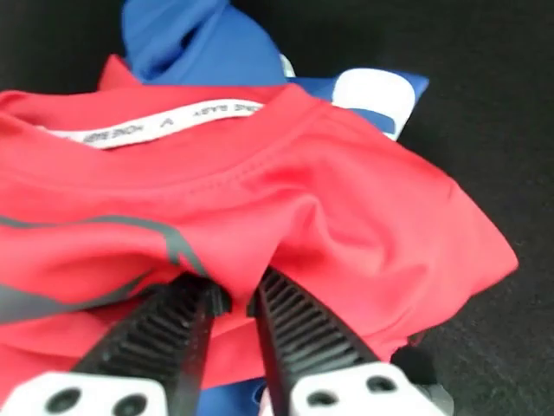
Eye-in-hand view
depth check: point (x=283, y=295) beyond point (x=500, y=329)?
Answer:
no
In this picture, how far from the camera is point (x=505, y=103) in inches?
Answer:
7.2 inches
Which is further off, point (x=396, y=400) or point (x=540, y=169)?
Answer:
point (x=540, y=169)
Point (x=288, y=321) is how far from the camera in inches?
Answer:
3.8 inches
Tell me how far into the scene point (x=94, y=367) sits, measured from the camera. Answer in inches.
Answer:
3.1 inches
